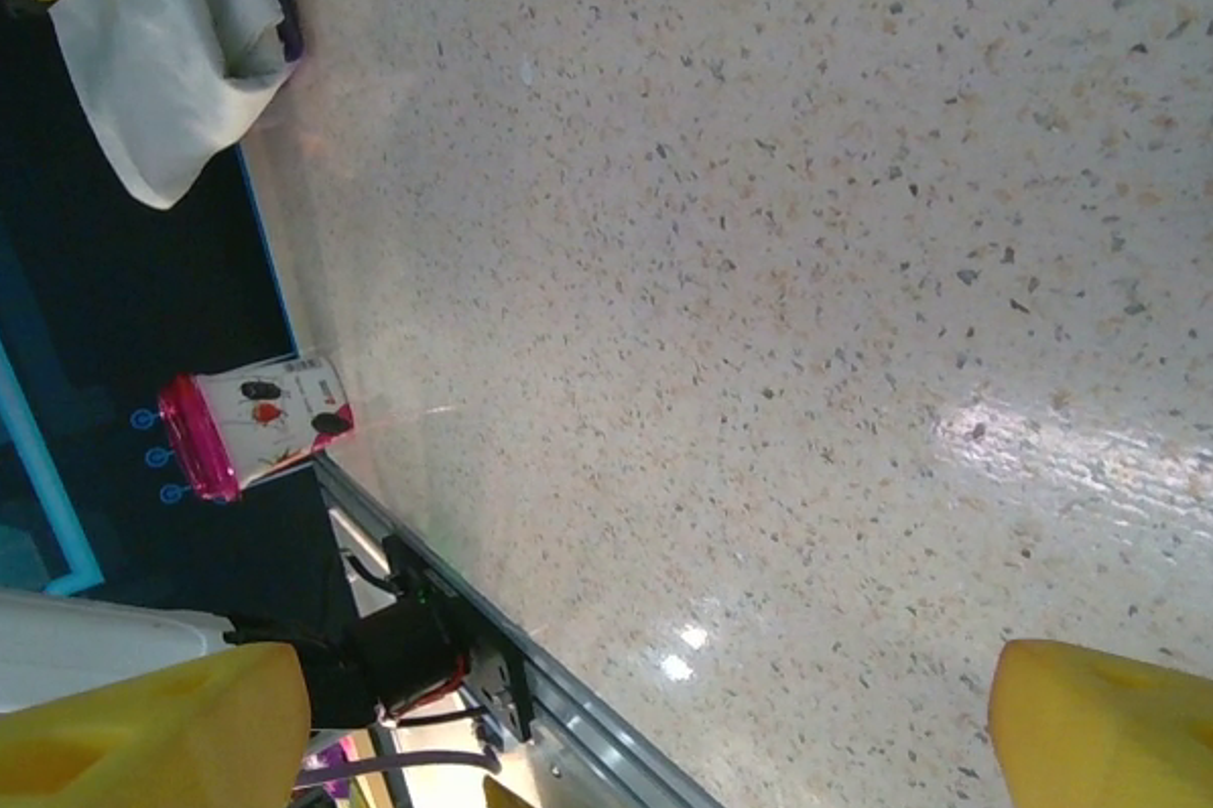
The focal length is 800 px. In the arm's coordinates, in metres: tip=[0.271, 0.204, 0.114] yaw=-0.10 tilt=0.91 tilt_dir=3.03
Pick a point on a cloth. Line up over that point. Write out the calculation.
Cloth: pixel (169, 39)
Where the gripper would land: (1077, 417)
Gap right in the image ≈ -0.440 m
Gap up in the image ≈ 0.060 m
Image right, in the arm's axes = (cos(yaw), sin(yaw)) = (cos(-0.10), sin(-0.10)) = (0.995, -0.100)
Image up, in the arm's axes = (-sin(yaw), cos(yaw)) = (0.100, 0.995)
Move = gap right * image right + gap up * image up = -0.440 * (0.995, -0.100) + 0.060 * (0.100, 0.995) = (-0.432, 0.104) m
Goal = tip + move = (0.271, 0.204) + (-0.432, 0.104) = (-0.161, 0.308) m
Distance to move = sqrt((-0.432)^2 + 0.104^2) = 0.444 m
Already lined up (within 0.02 m)? 0.444 >= 0.02, so no
